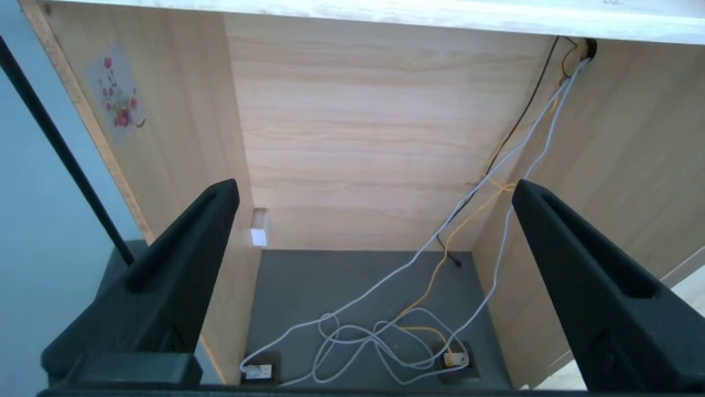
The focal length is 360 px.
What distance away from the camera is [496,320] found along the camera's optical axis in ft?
3.57

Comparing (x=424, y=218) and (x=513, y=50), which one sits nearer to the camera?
(x=513, y=50)

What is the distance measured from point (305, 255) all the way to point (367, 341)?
1.066 feet

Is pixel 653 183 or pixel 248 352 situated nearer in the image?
pixel 653 183

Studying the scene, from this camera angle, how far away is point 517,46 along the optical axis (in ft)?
2.51

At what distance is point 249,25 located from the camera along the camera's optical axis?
2.302 feet

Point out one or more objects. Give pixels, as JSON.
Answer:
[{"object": "floor cables", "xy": [372, 336]}]

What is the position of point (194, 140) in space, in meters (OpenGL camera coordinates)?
(-0.236, 0.104, -0.559)

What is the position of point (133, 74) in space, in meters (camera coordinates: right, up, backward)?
(-0.225, 0.140, -0.385)

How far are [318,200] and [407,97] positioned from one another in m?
0.38

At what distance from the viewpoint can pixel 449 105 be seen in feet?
2.79

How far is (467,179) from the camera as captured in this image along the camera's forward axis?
3.354 feet

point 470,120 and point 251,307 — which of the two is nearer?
point 470,120

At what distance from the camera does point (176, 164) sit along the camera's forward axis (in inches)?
19.49

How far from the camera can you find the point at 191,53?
54.3 cm

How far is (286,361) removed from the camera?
99.3 centimetres

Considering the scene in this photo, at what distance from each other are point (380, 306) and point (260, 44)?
0.76 meters

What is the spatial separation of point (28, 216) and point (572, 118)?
168.2cm
